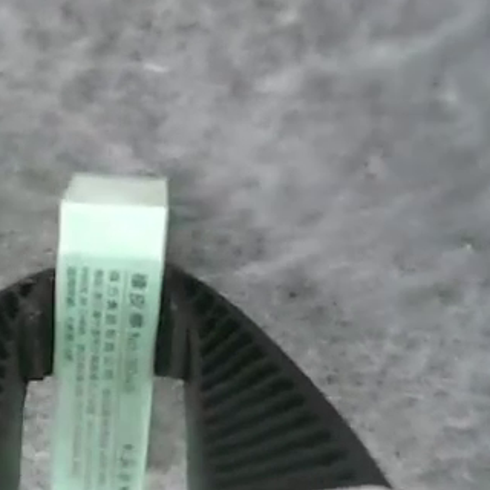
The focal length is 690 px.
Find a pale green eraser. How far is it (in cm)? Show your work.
Location: (111, 274)
Edge pixels: (53, 351), (154, 357)
Size in the image = √((154 - 53)² + (357 - 351)²) = 101 px
Physical size ≈ 1.7 cm
Depth = focal length × physical size / size in the image = 690 × 1.7 / 101 = 11.6 cm
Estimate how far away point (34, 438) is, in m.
0.13
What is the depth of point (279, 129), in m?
0.11
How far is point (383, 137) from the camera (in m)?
0.11
